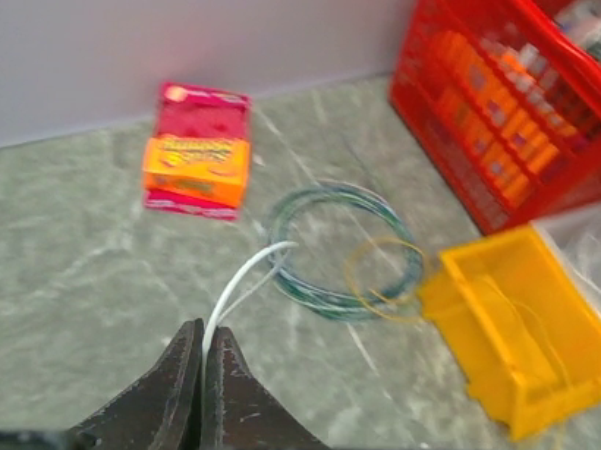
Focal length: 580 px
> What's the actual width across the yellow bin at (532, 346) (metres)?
0.132m
